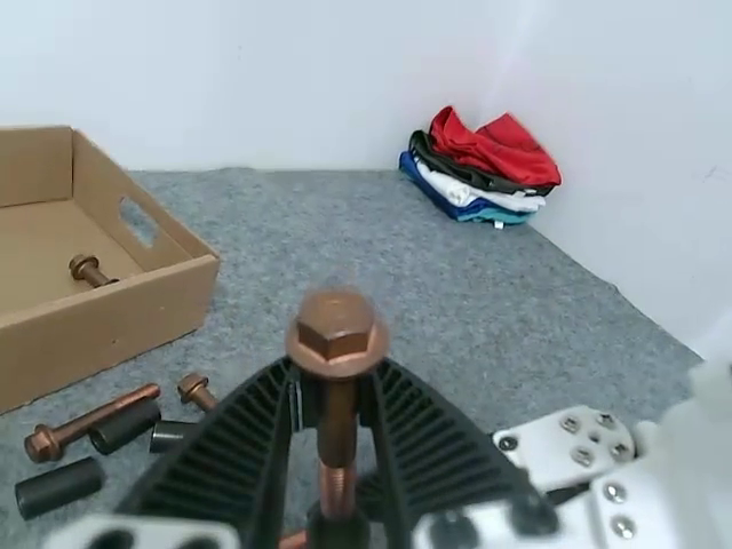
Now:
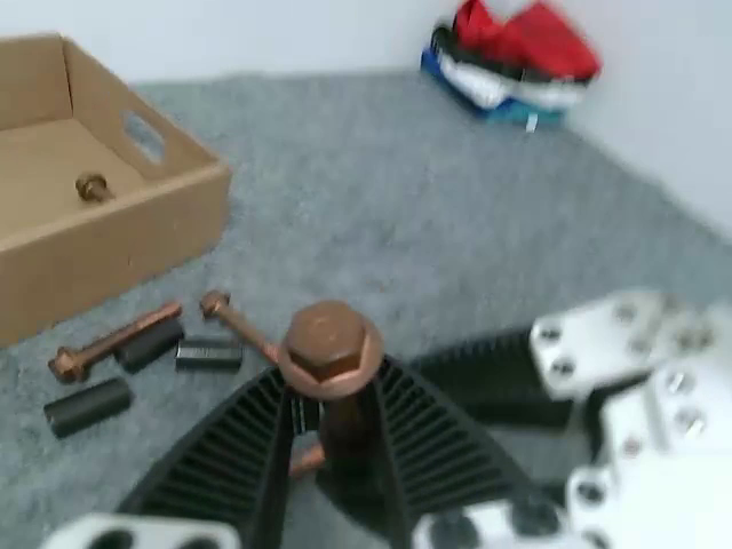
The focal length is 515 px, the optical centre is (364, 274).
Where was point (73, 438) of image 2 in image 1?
[40, 519]
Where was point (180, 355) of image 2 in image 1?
[155, 435]
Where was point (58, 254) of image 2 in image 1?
[50, 334]
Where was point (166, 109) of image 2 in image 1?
[160, 195]
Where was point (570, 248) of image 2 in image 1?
[532, 345]
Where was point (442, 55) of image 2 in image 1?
[418, 157]
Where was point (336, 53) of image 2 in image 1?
[322, 152]
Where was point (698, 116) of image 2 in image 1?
[648, 228]
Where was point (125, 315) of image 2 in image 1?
[103, 394]
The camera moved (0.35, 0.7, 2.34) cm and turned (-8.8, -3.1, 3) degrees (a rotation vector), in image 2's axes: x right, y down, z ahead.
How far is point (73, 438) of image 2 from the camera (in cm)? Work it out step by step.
In image 1: (40, 519)
Lens distortion: small
With the camera's turn undone = (40, 519) rotated by (8.8, 3.1, -3) degrees = (105, 436)
Disparity in x = 105 − 73 = 32 px
Pixels from centre = 105 − 364 = -259 px
Depth = (focal length × move right − pixels from centre × move ahead) ÷ disparity = (515 × 0.35 − (-259) × 2.34) ÷ 32 = (180.25 − (-606.06)) ÷ 32 = 786.31 ÷ 32 = 24.6 cm
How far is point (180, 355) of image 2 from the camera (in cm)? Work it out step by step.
In image 1: (155, 435)
Lens distortion: small
With the camera's turn undone = (155, 435) rotated by (8.8, 3.1, -3) degrees = (200, 359)
Disparity in x = 200 − 180 = 20 px
Pixels from centre = 200 − 364 = -164 px
Depth = (focal length × move right − pixels from centre × move ahead) ÷ disparity = (515 × 0.35 − (-164) × 2.34) ÷ 20 = (180.25 − (-383.76)) ÷ 20 = 564.01 ÷ 20 = 28.2 cm
